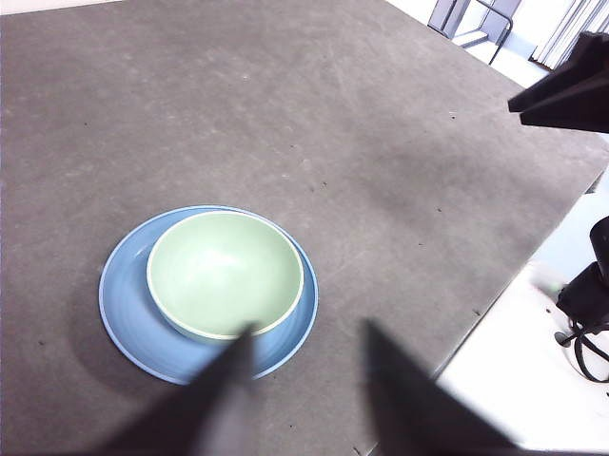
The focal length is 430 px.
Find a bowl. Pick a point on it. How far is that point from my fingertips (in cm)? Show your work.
Where the fingertips would meet: at (315, 332), depth ≈ 12.3 cm
Bowl: at (225, 273), depth ≈ 44.4 cm
Forward = object depth - fingertip depth = 44.4 - 12.3 = 32.1 cm
Right of the fingertips ≈ -9.0 cm
Down from the fingertips ≈ 1.6 cm
Straight-line distance = √(forward² + right² + down²) = √(32.1² + (-9.0)² + 1.6²) = 33.4 cm
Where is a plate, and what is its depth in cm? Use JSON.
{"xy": [140, 332], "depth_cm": 38.5}
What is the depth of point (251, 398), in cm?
9.5
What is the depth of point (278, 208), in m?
0.530
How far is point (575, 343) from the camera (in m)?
0.499
